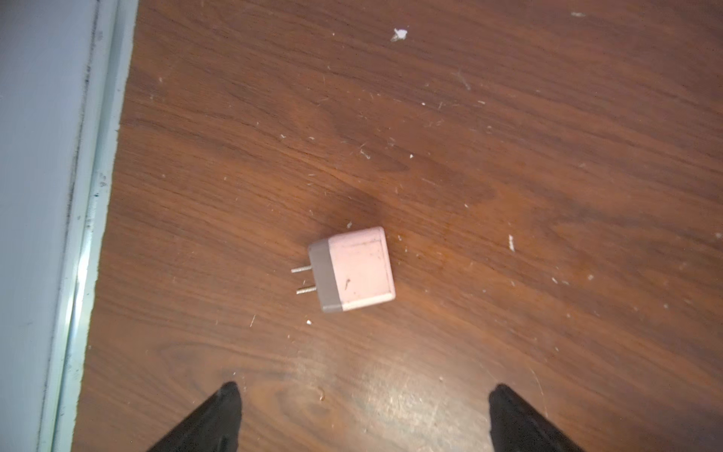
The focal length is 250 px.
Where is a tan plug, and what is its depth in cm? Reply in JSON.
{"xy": [354, 270], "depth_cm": 14.7}
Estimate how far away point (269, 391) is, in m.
0.192
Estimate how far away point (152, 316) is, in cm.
19.6
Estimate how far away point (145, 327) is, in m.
0.197
